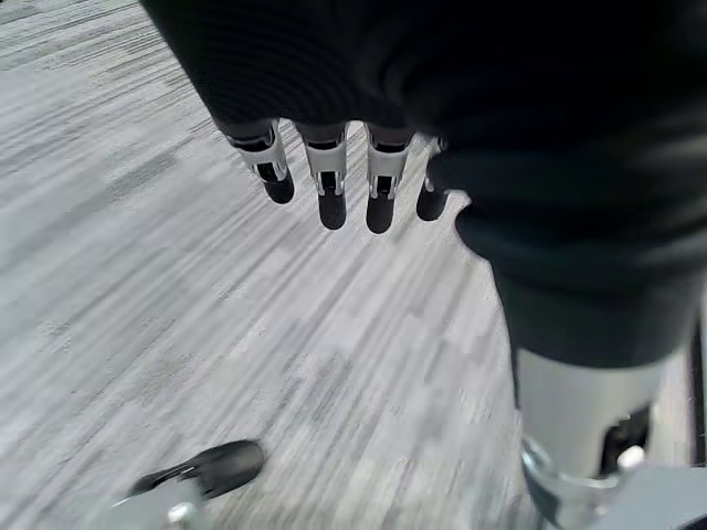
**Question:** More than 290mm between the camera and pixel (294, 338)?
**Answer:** Yes.

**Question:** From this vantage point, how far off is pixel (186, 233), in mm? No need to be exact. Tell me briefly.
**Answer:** Estimated at 580mm.

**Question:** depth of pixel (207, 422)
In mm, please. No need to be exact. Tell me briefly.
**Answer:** 493mm or so.

